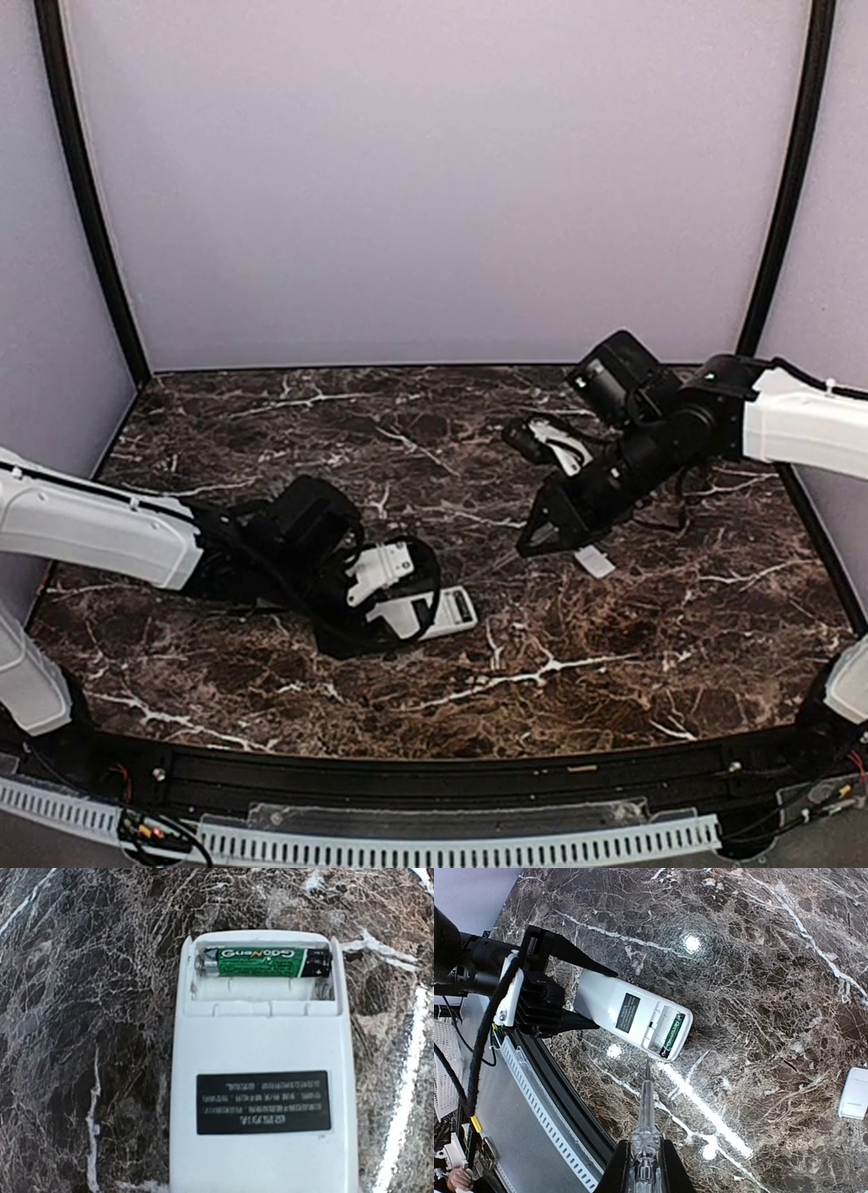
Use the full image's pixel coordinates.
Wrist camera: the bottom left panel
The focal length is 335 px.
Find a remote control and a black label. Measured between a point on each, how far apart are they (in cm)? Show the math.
Remote control: at (266, 1152), depth: about 8.7 cm
Black label: at (263, 1101), depth: about 9.1 cm
Difference across the image: about 1.3 cm
Depth difference = 9.1 - 8.7 = 0.4 cm
Distance = sqrt(difference across the image^2 + depth difference^2) = sqrt(1.3^2 + 0.4^2) = 1.4 cm
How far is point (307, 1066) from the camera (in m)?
0.094
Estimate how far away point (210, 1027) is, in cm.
9.7
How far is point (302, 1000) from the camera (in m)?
0.109
